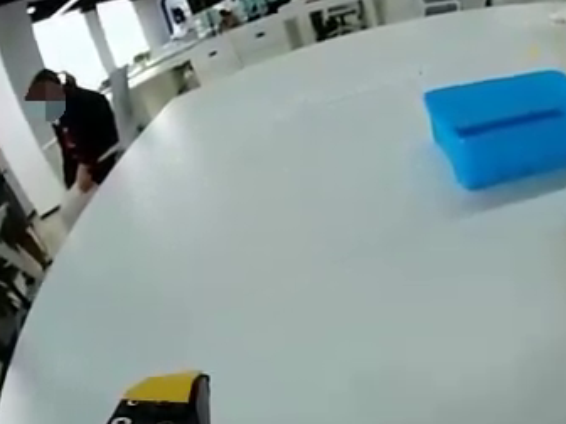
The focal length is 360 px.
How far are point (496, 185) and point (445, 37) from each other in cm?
56.9

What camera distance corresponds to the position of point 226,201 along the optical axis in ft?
1.389

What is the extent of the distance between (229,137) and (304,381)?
458mm

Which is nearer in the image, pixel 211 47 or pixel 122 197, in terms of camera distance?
pixel 122 197

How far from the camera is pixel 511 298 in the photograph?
0.186 metres

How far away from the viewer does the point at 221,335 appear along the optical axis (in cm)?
26.8

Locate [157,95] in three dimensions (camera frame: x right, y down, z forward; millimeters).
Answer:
(-1380, -1165, 3436)

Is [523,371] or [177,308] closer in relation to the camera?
[523,371]

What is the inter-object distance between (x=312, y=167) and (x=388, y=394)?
277 mm

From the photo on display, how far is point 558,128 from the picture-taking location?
222 millimetres

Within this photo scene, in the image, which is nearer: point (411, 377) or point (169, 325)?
point (411, 377)

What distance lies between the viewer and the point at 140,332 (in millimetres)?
310

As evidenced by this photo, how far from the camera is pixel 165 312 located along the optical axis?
317 millimetres

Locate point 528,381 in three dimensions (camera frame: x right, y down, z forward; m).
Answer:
(0.125, 0.096, 0.143)

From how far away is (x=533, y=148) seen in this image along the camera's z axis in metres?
0.237

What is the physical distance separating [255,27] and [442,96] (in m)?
2.424

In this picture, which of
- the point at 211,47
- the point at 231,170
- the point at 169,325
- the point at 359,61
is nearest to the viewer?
the point at 169,325

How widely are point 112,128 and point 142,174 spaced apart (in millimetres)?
1168

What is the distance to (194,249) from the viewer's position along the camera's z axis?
374 millimetres

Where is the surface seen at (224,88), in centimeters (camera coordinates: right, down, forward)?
(-17.2, -32.5, 92.0)

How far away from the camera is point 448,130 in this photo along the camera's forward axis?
0.268m

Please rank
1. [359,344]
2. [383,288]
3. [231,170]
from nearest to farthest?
[359,344]
[383,288]
[231,170]

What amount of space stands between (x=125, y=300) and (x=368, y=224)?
0.891ft
